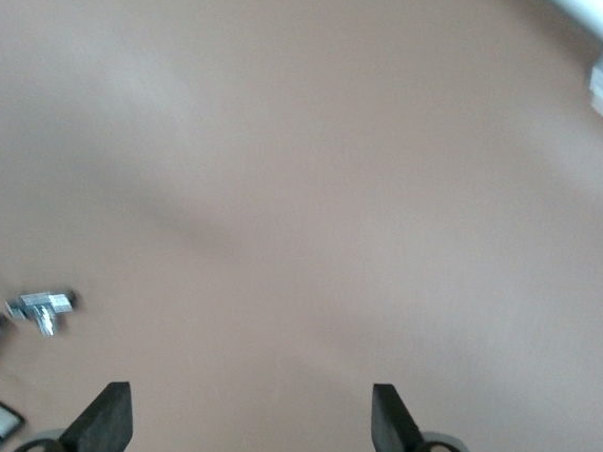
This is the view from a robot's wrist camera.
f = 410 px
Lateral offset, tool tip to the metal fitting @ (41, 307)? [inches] 8.4 left
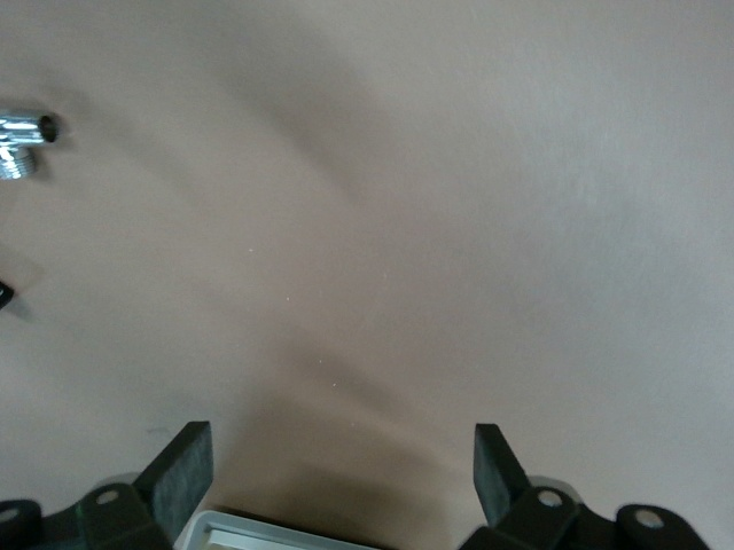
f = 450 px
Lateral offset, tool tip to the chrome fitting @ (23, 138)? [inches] 7.0 left
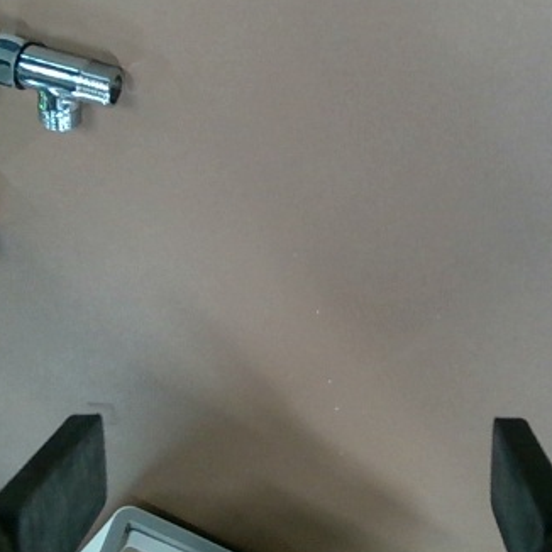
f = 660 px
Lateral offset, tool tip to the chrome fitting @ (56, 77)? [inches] 4.8 left
